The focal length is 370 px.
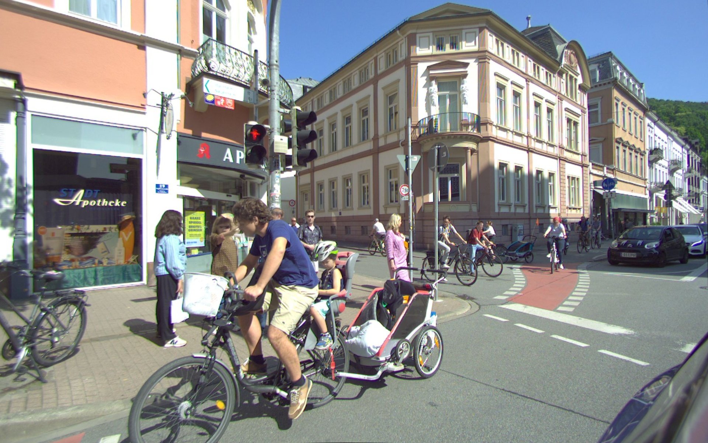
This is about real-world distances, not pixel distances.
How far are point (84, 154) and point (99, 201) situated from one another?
1.10 m

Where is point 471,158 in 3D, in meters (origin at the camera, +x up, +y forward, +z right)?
(2.98, 19.47, 6.51)

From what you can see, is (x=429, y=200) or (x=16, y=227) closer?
(x=16, y=227)

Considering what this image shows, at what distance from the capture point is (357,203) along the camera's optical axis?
2470cm

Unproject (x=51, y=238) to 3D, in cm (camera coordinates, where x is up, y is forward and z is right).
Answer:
(-43, 783, -637)

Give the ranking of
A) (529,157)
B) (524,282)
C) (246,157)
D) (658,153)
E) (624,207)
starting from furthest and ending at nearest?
(658,153) > (624,207) > (529,157) > (524,282) > (246,157)

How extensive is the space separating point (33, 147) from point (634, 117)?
165 feet

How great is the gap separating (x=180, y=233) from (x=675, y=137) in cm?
7289

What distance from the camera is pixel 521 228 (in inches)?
814

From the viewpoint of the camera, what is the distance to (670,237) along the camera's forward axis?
1306cm

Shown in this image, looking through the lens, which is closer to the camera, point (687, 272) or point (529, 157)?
point (687, 272)

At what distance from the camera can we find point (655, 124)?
45.5m

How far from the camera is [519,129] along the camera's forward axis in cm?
2154

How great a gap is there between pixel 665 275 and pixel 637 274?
0.66m

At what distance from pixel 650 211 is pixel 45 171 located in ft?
179

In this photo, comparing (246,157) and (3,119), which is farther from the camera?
(3,119)

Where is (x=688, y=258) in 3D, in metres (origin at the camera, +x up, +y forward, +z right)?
(-1.48, 13.82, 12.81)

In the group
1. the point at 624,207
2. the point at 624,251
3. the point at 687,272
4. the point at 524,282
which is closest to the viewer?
the point at 524,282

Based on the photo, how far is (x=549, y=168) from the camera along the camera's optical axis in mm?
24519

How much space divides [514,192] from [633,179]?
27.0 m

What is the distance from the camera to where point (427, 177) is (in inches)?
779

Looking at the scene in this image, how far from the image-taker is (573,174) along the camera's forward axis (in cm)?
2740

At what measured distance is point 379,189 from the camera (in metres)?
22.6
